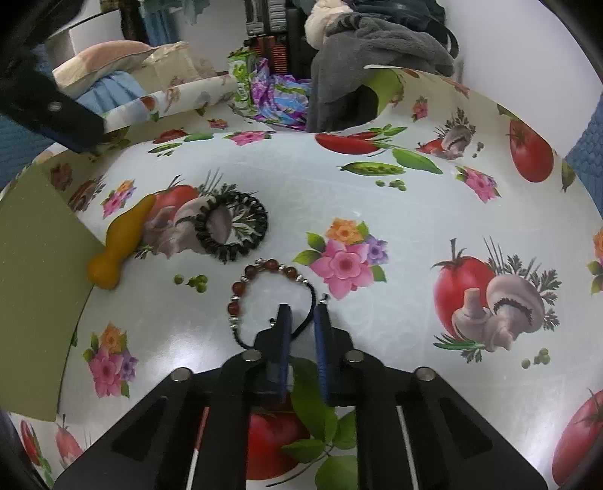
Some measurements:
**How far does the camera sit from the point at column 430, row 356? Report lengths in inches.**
roughly 4.3 in

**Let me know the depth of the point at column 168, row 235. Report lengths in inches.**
roughly 6.1 in

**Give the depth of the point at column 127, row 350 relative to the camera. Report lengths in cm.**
roughly 11.1 cm

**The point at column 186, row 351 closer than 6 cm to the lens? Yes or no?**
no

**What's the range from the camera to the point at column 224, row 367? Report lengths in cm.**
roughly 7.1 cm

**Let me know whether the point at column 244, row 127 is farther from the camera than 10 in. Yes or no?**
yes

